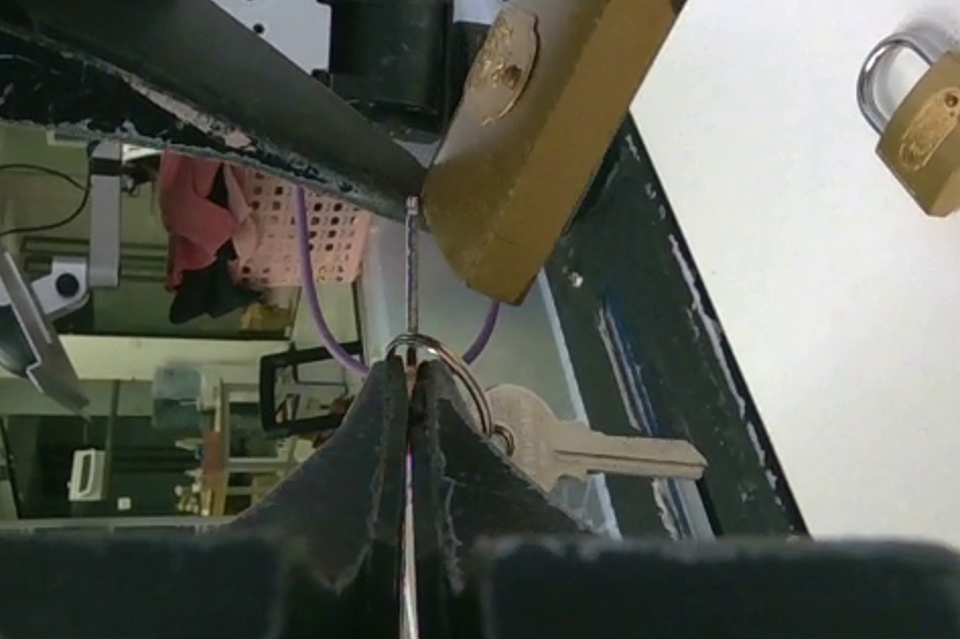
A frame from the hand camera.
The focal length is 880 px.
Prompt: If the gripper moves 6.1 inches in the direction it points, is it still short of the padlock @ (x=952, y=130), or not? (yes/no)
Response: no

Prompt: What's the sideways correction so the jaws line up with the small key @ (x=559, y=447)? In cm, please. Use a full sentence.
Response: Laterally, the small key @ (x=559, y=447) lies away from the gripper tips by 2.4 centimetres right.

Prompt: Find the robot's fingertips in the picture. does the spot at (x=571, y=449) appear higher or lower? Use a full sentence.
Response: The spot at (x=571, y=449) is lower in the picture.

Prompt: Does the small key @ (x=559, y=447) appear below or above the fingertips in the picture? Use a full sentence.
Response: The small key @ (x=559, y=447) appears below the fingertips in the picture.

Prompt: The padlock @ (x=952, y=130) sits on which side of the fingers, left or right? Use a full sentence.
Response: For alignment with the padlock @ (x=952, y=130), the direction of travel is right.

